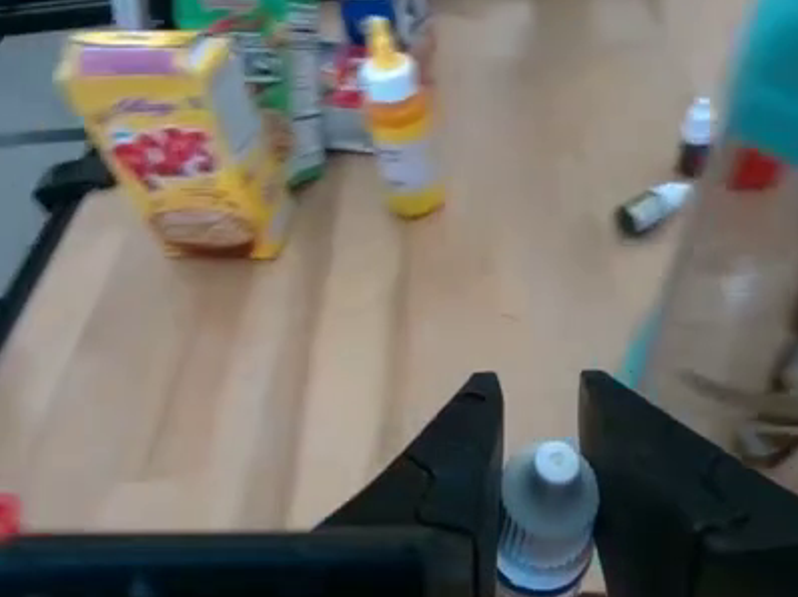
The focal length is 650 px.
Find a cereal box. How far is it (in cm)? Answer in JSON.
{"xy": [151, 83], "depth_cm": 30.4}
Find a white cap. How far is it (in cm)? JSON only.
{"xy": [698, 123], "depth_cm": 38.1}
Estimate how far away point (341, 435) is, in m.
0.305
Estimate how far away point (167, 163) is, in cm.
33.7
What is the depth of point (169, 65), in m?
0.298
